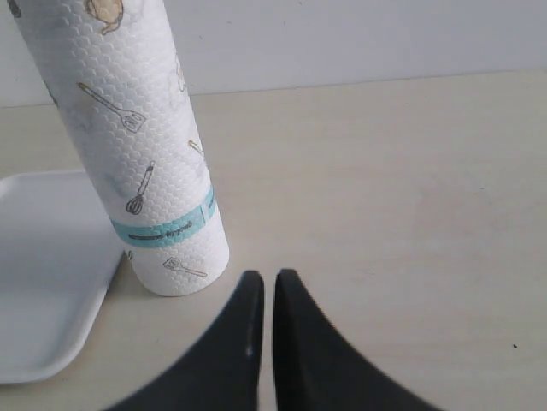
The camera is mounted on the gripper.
Hand placement for shoving the roll away from the gripper: left or right side of it, from the camera's view? right
Holding the roll still, which way must the gripper be shifted, left or right as the camera sees it, to end up at the roll? left
